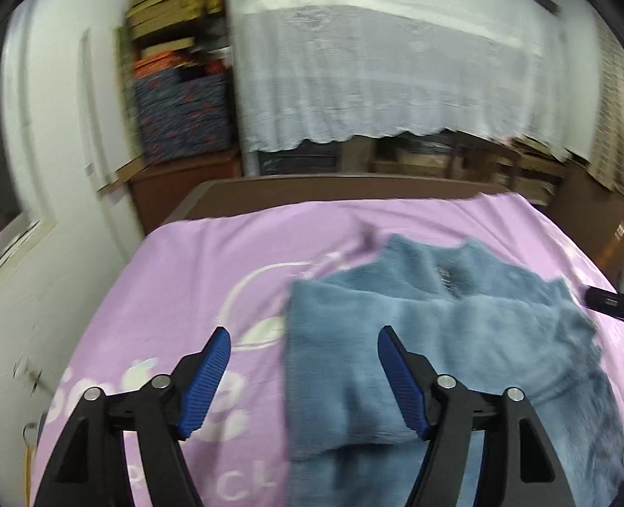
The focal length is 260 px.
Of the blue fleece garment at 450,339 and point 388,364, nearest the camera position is point 388,364.
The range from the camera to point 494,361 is 0.171 metres.
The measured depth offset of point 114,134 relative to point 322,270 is 0.540 metres.
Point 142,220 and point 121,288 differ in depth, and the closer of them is point 121,288.
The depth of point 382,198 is 0.486 metres.
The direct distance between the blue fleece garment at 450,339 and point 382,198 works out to 0.347 metres.
